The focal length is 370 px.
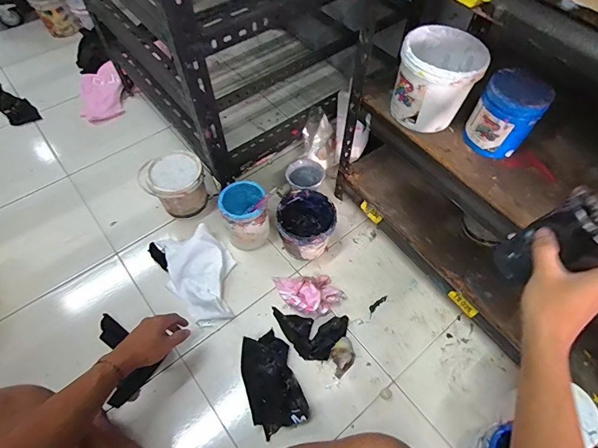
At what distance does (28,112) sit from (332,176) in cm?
102.6

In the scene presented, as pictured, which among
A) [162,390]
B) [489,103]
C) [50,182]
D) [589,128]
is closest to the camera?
[489,103]

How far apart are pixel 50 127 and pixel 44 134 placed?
0.029 m

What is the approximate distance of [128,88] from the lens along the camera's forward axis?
48.61 inches

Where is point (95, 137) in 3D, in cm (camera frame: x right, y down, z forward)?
(-63.7, -27.1, 114.5)

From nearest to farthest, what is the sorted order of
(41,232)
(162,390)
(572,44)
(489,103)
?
(572,44), (489,103), (162,390), (41,232)

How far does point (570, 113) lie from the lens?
613 millimetres

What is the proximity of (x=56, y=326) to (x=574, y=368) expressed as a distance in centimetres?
104.9

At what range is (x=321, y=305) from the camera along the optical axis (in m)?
0.766

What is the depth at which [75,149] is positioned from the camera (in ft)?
3.669

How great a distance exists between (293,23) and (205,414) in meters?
1.338

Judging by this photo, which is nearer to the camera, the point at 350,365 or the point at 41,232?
the point at 350,365

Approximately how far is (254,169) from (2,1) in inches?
51.92

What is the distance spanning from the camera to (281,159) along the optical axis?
1.051m

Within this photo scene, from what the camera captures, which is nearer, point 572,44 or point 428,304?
point 572,44

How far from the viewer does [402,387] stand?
72.3 centimetres

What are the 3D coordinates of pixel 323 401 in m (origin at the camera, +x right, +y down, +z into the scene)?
(0.047, 0.341, 0.703)

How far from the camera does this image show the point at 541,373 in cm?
36.2

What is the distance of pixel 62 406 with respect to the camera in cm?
47.8

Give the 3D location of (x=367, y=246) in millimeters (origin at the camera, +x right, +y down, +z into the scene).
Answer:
(168, 55, 896)

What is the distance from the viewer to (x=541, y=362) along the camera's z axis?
1.203 feet

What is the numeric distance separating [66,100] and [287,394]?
1.197m

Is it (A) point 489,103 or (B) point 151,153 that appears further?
(B) point 151,153
